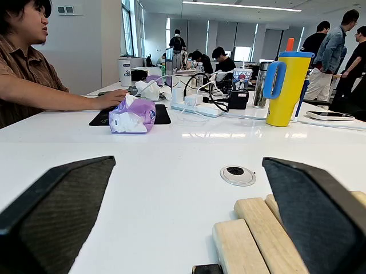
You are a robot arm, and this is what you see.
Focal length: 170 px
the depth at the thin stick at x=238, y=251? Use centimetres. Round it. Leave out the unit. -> 16
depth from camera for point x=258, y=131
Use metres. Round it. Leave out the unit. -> 0.51
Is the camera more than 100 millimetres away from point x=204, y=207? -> Yep.
